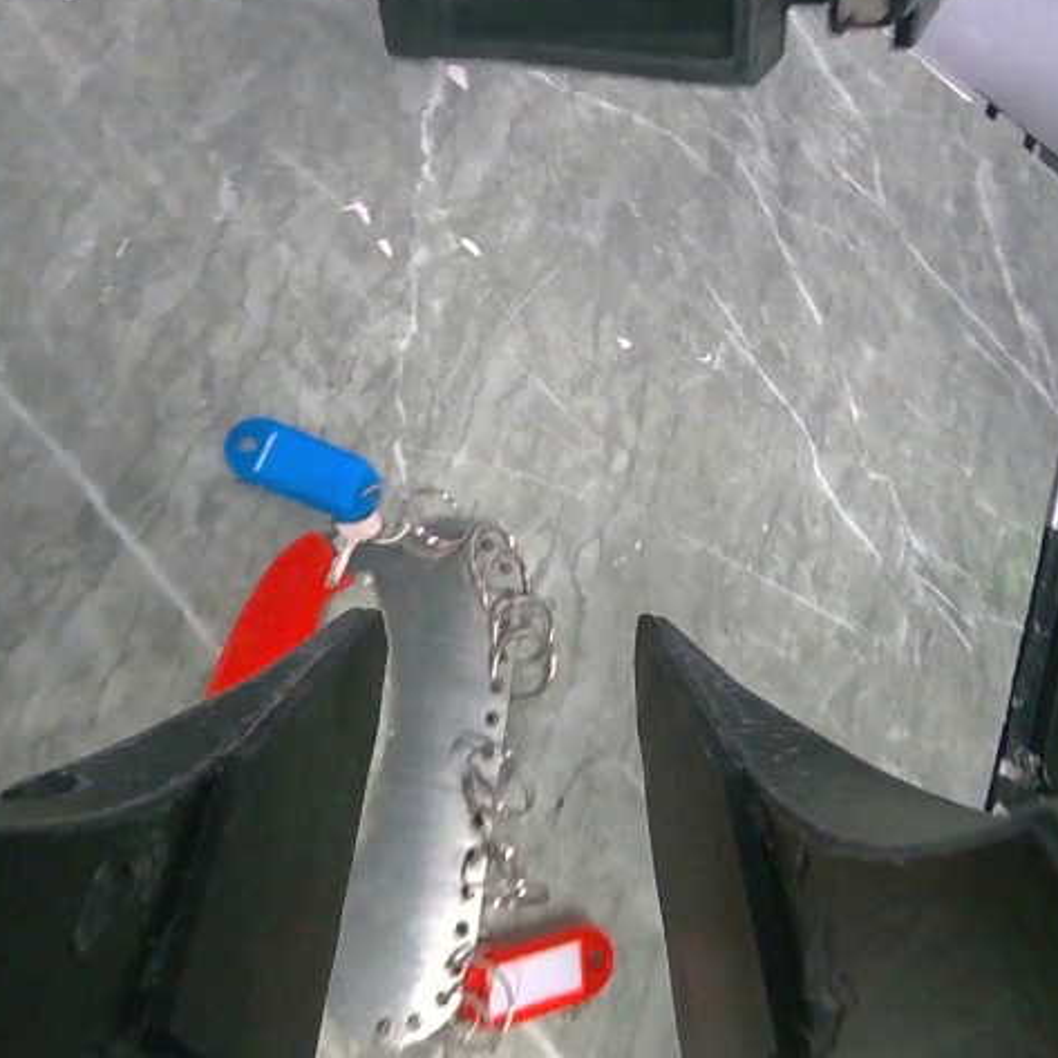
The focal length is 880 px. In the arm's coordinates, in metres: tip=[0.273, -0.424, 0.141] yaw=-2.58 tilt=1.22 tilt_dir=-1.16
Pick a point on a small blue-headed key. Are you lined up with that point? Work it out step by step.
Small blue-headed key: at (274, 455)
Where the gripper would land if lowered straight down: (390, 713)
Error right in the picture ≈ -0.042 m
Error up in the picture ≈ 0.075 m
Picture right, in the arm's axes = (cos(yaw), sin(yaw)) = (cos(-2.58), sin(-2.58)) = (-0.846, -0.533)
Picture up, in the arm's axes = (-sin(yaw), cos(yaw)) = (0.533, -0.846)
Move = error right * picture right + error up * picture up = -0.042 * (-0.846, -0.533) + 0.075 * (0.533, -0.846) = (0.076, -0.041) m
Target = tip + move = (0.273, -0.424) + (0.076, -0.041) = (0.349, -0.465) m
Length of the move = sqrt(0.076^2 + (-0.041)^2) = 0.086 m
Lined up (within 0.02 m)? 0.086 >= 0.02, so no
